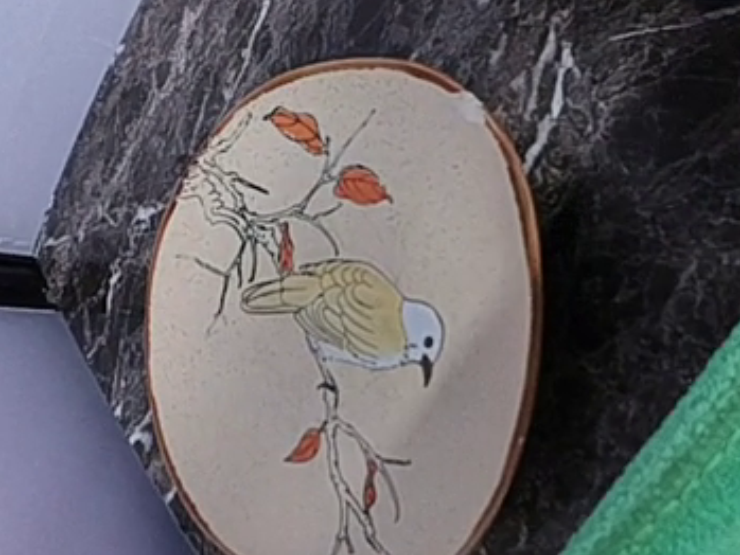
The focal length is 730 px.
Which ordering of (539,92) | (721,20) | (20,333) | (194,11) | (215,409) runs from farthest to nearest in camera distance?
(20,333)
(194,11)
(215,409)
(539,92)
(721,20)

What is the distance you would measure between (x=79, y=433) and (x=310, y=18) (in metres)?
0.292

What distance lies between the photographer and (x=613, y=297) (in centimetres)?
21.1

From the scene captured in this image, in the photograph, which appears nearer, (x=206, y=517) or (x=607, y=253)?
(x=607, y=253)

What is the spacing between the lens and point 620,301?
21.0 cm

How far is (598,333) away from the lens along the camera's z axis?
213 mm

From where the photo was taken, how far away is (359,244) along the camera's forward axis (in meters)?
0.265

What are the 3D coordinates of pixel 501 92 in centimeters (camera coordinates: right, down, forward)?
(4.5, -6.5, 24.5)

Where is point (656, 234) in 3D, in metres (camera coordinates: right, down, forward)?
(0.085, -0.014, 0.204)

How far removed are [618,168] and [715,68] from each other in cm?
4.4

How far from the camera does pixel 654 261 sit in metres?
0.204

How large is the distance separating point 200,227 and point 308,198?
0.060 meters

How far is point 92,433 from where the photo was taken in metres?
0.442

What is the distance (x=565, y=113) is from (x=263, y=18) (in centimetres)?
17.3

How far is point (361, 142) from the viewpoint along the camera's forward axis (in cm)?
26.8

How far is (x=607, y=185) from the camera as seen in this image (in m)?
0.216

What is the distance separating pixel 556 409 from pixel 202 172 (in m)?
0.184

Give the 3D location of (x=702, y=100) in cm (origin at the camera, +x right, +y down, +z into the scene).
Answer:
(9.8, -5.4, 19.8)

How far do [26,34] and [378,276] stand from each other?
1.043 feet

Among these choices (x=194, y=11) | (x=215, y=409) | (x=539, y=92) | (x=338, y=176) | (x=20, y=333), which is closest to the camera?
(x=539, y=92)

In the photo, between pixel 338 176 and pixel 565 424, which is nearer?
pixel 565 424

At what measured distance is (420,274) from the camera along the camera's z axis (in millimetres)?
246

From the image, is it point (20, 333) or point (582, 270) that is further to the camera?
point (20, 333)
